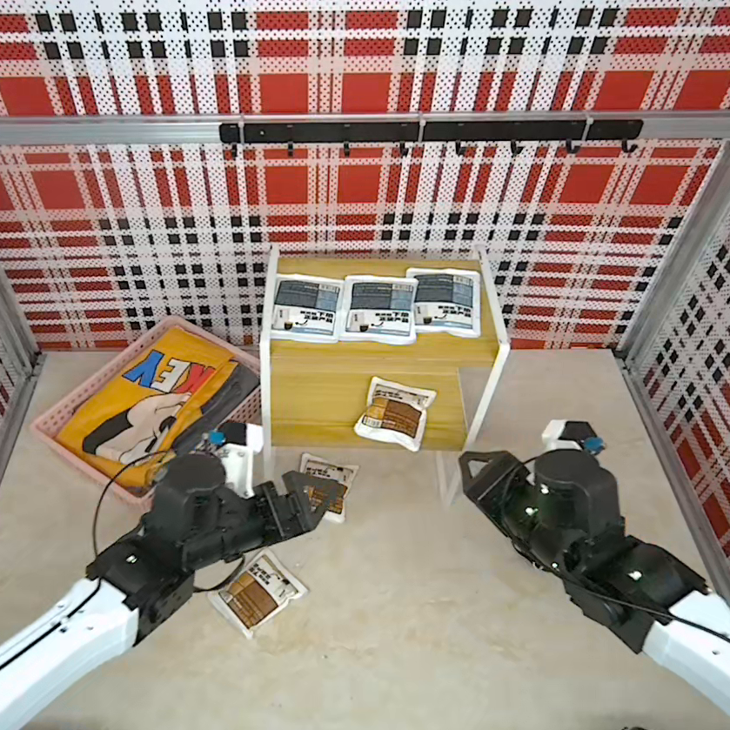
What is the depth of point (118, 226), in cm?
107.5
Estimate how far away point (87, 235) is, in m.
1.079
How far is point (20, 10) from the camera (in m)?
0.813
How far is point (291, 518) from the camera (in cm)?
68.2
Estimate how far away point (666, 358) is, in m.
1.181
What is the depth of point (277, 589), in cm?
90.5
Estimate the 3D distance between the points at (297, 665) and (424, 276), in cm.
54.9
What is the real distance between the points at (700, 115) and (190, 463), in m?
0.871
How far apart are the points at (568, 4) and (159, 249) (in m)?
0.703
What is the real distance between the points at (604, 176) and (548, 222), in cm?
10.8
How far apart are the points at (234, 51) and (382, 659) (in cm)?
84.6
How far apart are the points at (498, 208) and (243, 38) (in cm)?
48.4
